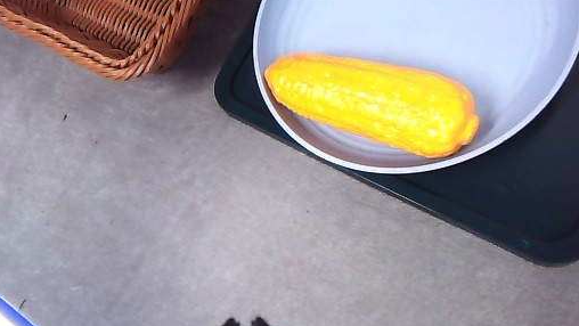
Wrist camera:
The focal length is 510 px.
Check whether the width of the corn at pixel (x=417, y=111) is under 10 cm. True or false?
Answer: true
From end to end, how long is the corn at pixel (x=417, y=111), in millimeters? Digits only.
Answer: 132
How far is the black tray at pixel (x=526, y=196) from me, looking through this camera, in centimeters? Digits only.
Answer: 30.0
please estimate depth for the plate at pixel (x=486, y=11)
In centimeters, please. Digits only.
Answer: 33.1
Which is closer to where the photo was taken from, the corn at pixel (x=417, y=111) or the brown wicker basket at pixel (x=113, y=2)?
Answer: corn
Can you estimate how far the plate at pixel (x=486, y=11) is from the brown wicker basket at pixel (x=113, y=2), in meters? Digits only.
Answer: 0.287
